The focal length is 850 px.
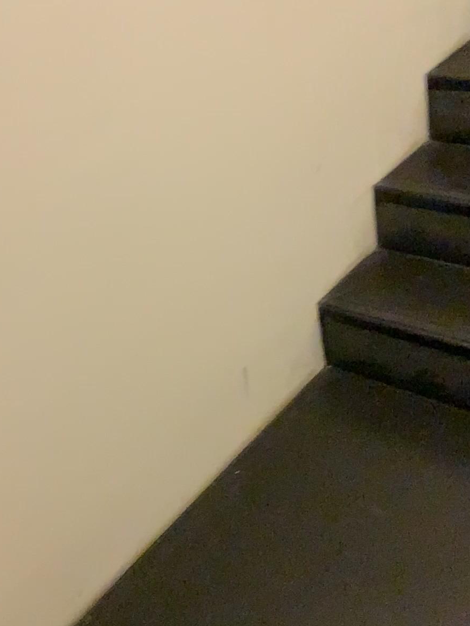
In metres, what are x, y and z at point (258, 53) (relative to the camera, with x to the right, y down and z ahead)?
(0.04, -0.48, 1.56)

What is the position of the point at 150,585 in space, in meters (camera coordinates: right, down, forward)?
(-0.16, 0.51, 1.59)

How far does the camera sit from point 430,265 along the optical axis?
200 cm

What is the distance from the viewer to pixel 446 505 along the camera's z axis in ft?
5.39

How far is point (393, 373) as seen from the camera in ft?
6.27

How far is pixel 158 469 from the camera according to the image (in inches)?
64.3

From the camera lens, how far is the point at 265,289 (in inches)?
69.9

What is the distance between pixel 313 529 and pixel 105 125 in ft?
2.80

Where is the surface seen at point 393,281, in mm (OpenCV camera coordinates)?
(366, -73, 1983)

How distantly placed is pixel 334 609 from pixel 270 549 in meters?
0.18

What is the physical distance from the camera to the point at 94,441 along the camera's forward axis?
1473mm

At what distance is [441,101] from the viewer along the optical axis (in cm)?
211

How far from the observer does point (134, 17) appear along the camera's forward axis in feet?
4.27

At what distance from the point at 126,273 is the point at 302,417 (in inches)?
25.9

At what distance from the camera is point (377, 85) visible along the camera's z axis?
193 centimetres
